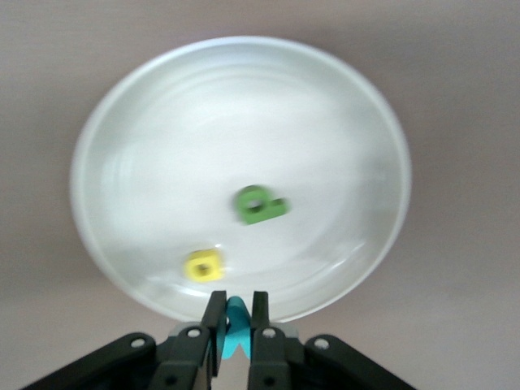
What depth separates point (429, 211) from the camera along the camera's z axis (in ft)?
0.77

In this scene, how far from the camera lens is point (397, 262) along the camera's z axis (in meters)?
0.26

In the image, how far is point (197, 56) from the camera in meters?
0.15

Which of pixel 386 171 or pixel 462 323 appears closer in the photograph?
pixel 386 171

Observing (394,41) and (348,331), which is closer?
(394,41)

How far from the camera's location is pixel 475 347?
32.3 cm

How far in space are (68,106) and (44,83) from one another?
1.5 cm

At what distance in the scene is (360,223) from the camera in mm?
219

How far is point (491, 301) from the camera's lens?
29.0 cm

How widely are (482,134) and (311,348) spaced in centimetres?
18.9

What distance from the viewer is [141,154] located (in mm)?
186

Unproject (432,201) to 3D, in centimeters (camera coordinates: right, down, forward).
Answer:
(12.6, 0.4, 23.1)

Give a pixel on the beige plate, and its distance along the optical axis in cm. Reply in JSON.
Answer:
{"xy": [145, 106], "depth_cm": 17.0}

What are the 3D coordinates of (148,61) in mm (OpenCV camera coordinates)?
(-62, -73, 170)

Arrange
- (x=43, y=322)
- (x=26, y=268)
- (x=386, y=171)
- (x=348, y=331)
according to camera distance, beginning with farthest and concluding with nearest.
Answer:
(x=348, y=331) → (x=43, y=322) → (x=26, y=268) → (x=386, y=171)

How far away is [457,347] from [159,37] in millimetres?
382

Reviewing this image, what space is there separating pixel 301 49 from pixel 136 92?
3.36 inches

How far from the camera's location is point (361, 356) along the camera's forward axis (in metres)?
0.10
